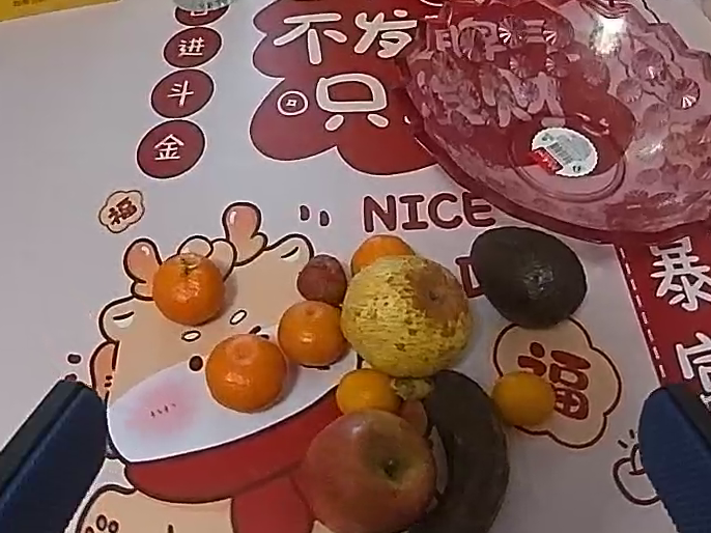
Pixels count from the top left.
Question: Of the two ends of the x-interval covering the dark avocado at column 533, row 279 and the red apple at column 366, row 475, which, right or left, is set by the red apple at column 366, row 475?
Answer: left

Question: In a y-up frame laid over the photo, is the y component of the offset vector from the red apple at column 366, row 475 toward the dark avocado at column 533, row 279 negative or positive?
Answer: positive

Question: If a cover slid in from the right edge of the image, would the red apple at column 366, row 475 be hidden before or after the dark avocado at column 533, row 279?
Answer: after

